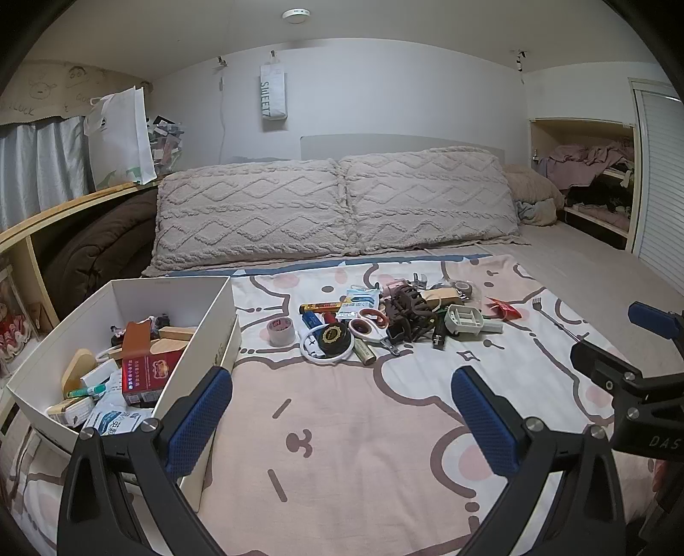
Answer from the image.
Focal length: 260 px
Query: Depth reading at the white box seen at (128, 299)? Roughly is fine. Tell me briefly.
Result: It's 367 millimetres away.
Query: Pick the farther one: the tape roll seen at (281, 331) or the red carton seen at (145, 376). Tell me briefly.
Result: The tape roll is further away.
Query: Farther one, the spot at (424, 440) or the red packet seen at (507, 309)? Tell me briefly.
Result: The more distant is the red packet seen at (507, 309).
Query: Depth reading at the grey-green holder seen at (465, 322)? Roughly is fine. Tell me briefly.
Result: 378 millimetres.
Query: What distance is the round black tin seen at (334, 338) from the camera at? Roughly is fine. Tell me briefly.
Result: It's about 379 millimetres away.
Query: between the spot at (557, 338) and the spot at (532, 205) which is further from camera
Tell me briefly.
Result: The spot at (532, 205), it's more distant.
